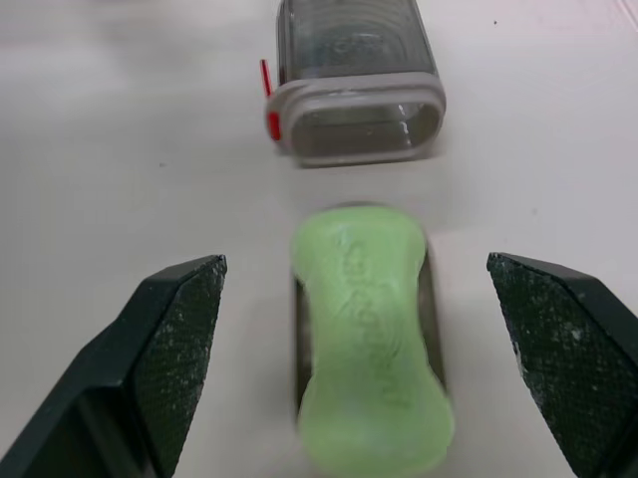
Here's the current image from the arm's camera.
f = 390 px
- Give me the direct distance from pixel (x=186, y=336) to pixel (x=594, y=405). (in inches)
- It comes to 2.9 inches.
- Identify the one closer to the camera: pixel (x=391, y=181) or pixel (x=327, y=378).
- That's pixel (x=327, y=378).
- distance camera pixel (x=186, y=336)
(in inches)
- Its depth is about 3.0 inches.
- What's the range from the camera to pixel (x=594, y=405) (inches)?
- Somewhere near 2.5 inches.
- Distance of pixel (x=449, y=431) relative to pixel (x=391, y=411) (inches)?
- roughly 0.8 inches
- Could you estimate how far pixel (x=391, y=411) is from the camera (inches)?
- That's 4.3 inches.
